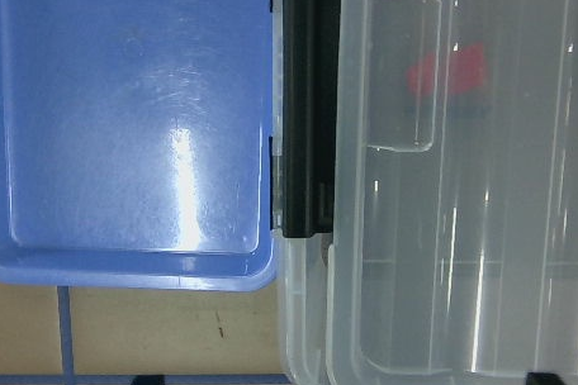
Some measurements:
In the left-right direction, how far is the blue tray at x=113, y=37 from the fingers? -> Left: 168 mm
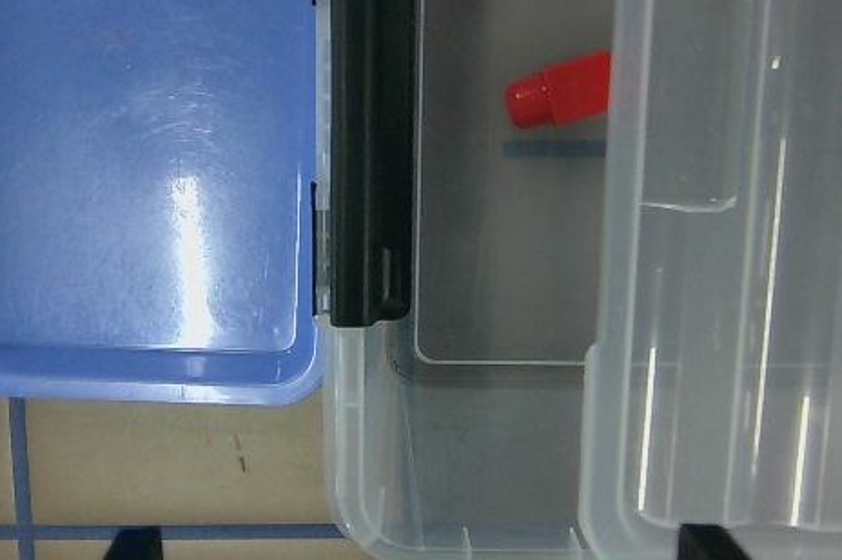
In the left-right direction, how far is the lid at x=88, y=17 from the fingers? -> Left: 168 mm
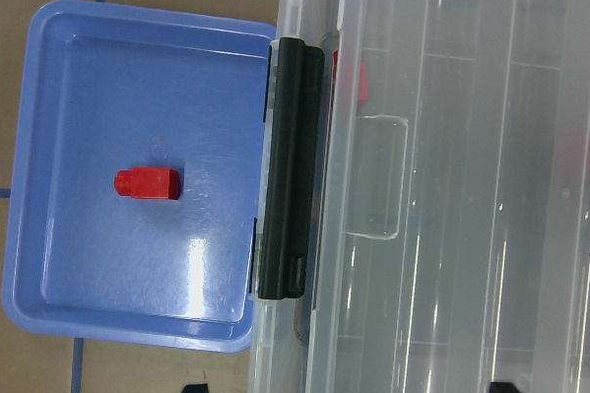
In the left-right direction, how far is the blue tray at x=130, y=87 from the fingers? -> Left: 207 mm
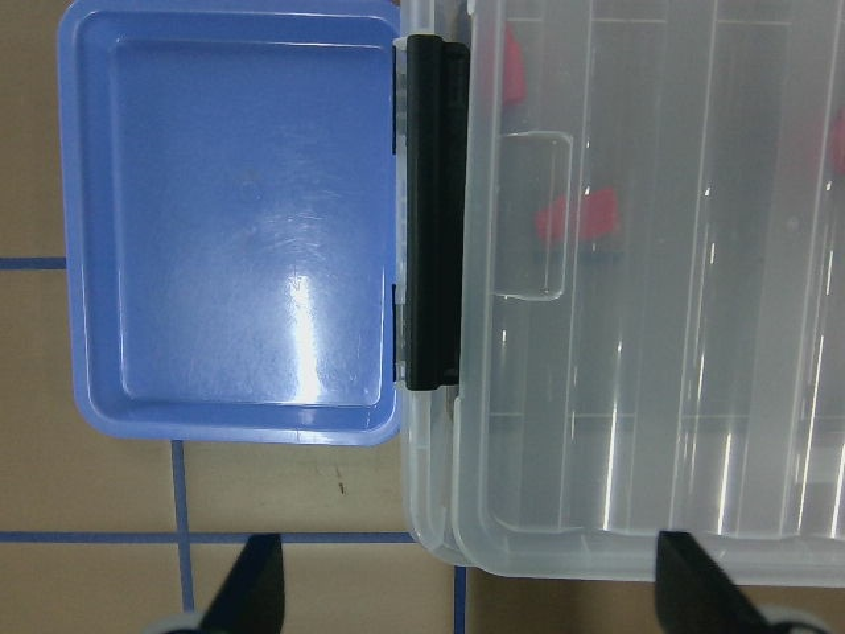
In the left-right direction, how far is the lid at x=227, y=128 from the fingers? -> Left: 166 mm
